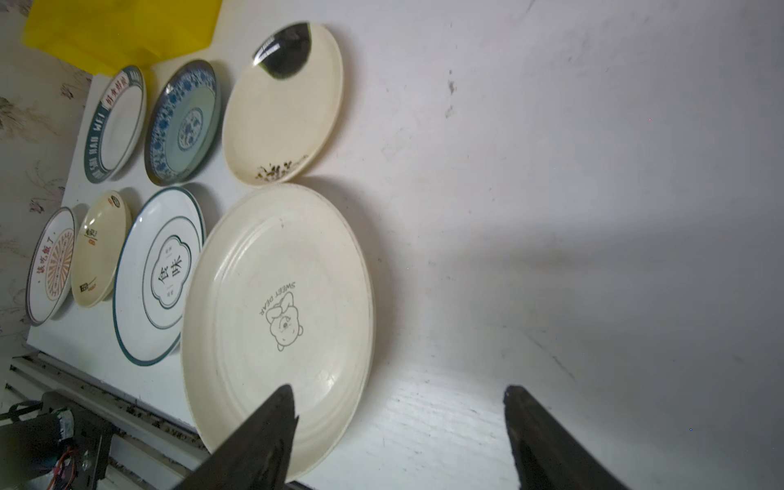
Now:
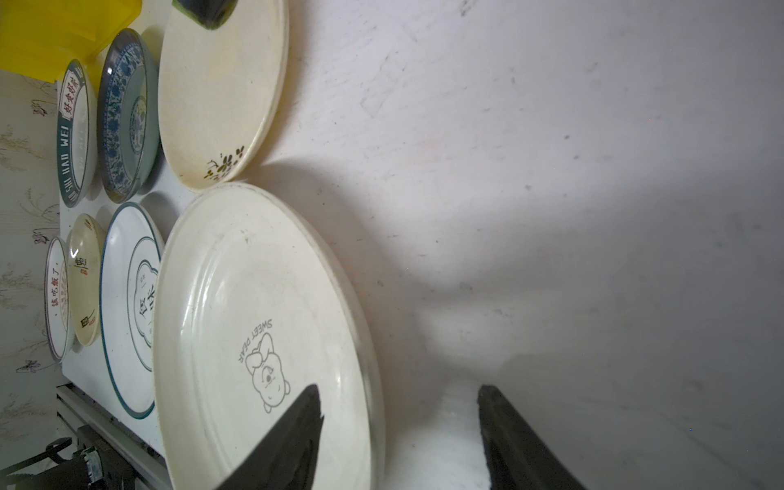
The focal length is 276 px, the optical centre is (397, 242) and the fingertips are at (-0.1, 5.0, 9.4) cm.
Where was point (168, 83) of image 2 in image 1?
[234, 106]
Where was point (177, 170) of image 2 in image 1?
[233, 168]
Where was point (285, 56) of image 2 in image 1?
[338, 113]
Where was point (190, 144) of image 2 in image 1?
[246, 152]
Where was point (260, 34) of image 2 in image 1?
[318, 92]
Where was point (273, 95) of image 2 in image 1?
[326, 133]
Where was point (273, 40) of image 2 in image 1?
[329, 99]
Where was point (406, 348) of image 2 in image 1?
[392, 300]
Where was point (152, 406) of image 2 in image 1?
[165, 353]
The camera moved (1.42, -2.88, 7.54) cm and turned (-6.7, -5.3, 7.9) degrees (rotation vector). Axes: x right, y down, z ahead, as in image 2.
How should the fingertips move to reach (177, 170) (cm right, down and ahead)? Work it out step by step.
Same point in image 1: (233, 168)
Lens distortion: small
Corrected for the turn = (233, 168) rotated by (6.7, 5.3, -7.9) degrees = (251, 159)
Disparity in x = 251 - 177 = 74 px
Pixels from centre = 251 - 397 = -146 px
Depth = (focal length × move right - pixels from centre × move ahead) / disparity = (276 × 1.42 - (-146) × 7.54) / 74 = (391.92 - (-1100.84)) / 74 = 1492.76 / 74 = 20.2 cm
Right of the camera ≈ -16.3 cm
Down from the camera ≈ -5.0 cm
Offset = (right, down, depth) - fingertips = (-16.3, -5.0, 20.2) - (-0.1, 5.0, 9.4) = (-16.2, -10.0, 10.8) cm
Between the fingers? no
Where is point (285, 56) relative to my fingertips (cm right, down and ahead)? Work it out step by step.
Same point in image 1: (338, 113)
Lens distortion: small
Corrected for the turn = (338, 113) rotated by (6.7, 5.3, -7.9) degrees = (341, 83)
Disparity in x = 341 - 285 = 56 px
Pixels from centre = 341 - 397 = -56 px
Depth = (focal length × move right - pixels from centre × move ahead) / disparity = (276 × 1.42 - (-56) × 7.54) / 56 = (391.92 - (-422.24)) / 56 = 814.16 / 56 = 14.5 cm
Right of the camera ≈ -5.9 cm
Down from the camera ≈ -9.2 cm
Offset = (right, down, depth) - fingertips = (-5.9, -9.2, 14.5) - (-0.1, 5.0, 9.4) = (-5.8, -14.2, 5.1) cm
Between the fingers? no
